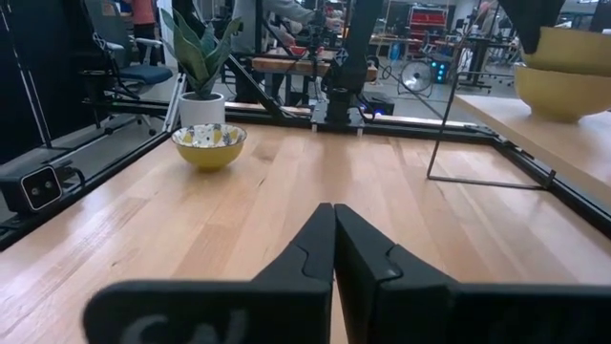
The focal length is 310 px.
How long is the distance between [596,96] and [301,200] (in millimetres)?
376

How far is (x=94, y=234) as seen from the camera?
37.9cm

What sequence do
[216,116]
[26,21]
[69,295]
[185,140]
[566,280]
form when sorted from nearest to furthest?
[69,295]
[566,280]
[185,140]
[216,116]
[26,21]

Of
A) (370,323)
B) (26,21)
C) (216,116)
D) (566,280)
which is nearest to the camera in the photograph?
(370,323)

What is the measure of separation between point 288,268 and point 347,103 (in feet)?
2.31

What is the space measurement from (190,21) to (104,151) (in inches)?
71.14

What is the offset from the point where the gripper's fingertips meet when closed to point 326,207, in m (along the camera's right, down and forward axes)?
(-0.003, -0.007, -0.008)

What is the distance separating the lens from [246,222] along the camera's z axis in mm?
421

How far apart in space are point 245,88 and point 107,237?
494mm

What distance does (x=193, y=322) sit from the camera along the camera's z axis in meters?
0.03

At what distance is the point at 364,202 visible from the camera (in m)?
0.49

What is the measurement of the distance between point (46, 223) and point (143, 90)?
92.56 inches

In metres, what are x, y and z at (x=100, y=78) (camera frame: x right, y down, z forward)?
(-0.497, -0.230, 0.753)

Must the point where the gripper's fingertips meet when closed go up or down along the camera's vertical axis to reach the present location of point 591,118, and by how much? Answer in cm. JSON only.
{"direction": "up", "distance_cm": 8.8}

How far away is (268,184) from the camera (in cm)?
51.4

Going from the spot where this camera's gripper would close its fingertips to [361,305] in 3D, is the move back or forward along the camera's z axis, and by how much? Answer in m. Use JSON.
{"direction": "back", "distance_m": 0.036}

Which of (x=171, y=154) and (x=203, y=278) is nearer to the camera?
(x=203, y=278)

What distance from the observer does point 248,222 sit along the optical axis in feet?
1.38

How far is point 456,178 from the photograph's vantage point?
57.7 centimetres

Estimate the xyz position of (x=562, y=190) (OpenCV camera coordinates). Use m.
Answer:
(0.453, 0.032, 0.532)

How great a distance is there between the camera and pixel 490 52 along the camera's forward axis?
461.9 cm

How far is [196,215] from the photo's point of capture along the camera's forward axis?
0.43 meters

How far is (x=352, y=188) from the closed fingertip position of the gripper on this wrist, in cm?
41.9

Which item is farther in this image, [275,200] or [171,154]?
[171,154]

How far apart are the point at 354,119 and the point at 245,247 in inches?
18.95

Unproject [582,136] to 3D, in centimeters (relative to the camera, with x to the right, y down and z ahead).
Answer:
(29.8, -3.8, 32.5)
